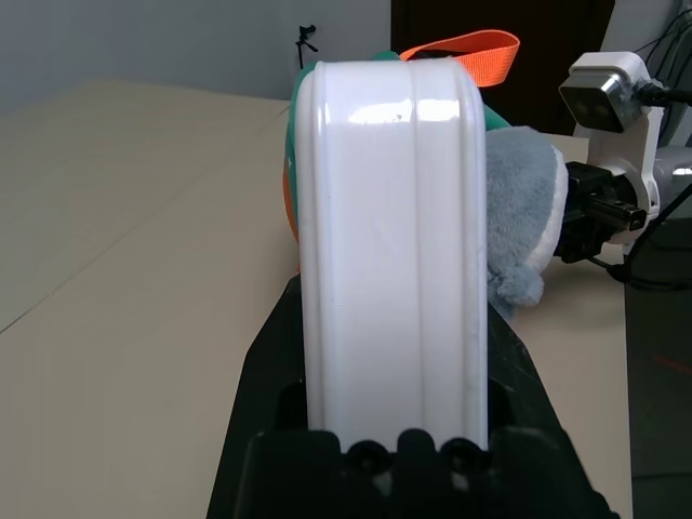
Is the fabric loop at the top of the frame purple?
No, it's orange.

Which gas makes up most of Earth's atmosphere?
Nitrogen, about 78%

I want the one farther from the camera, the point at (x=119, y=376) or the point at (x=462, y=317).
Between the point at (x=119, y=376) and the point at (x=462, y=317), the object deeper in the scene is the point at (x=119, y=376).

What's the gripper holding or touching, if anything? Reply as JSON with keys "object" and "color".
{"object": "glossy smooth-sided item", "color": "white"}

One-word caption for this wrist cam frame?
Gripper

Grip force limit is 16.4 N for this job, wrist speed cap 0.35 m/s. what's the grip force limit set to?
The grip force limit is 16.4 N.

